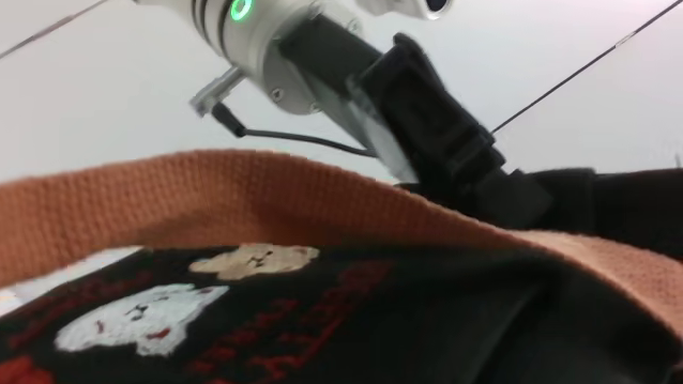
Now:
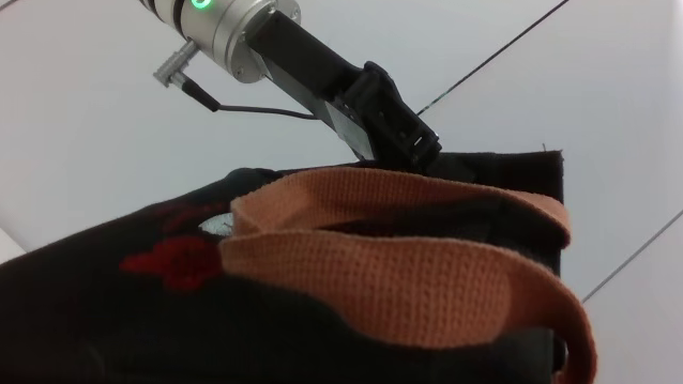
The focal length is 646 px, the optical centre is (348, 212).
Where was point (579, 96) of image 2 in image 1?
[601, 162]
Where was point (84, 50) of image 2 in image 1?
[93, 95]
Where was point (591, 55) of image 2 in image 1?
[614, 120]
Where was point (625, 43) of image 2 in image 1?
[650, 109]
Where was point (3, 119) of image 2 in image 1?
[6, 160]
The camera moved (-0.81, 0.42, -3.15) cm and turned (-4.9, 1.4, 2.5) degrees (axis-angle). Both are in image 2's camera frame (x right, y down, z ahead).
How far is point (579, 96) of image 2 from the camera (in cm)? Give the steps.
Same point in image 1: (601, 162)
Lens distortion: small
With the camera's turn undone = (601, 162) rotated by (4.9, -1.4, -2.5) degrees = (582, 96)
Disparity in x = 582 - 579 = 3 px, too small to triangulate
Depth by eye ≈ 82.9 cm
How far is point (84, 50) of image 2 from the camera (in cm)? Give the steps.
Same point in image 1: (93, 95)
Lens distortion: small
With the camera's turn undone = (93, 95) rotated by (4.9, -1.4, -2.5) degrees = (63, 47)
Disparity in x = 63 - 84 = -21 px
Pixels from centre = 63 - 348 = -285 px
Depth = (focal length × move right - pixels from centre × move ahead) / disparity = (646 × (-0.81) - (-285) × (-3.15)) / (-21) = (-523.26 - 897.75) / (-21) = -1421.01 / (-21) = 67.7 cm
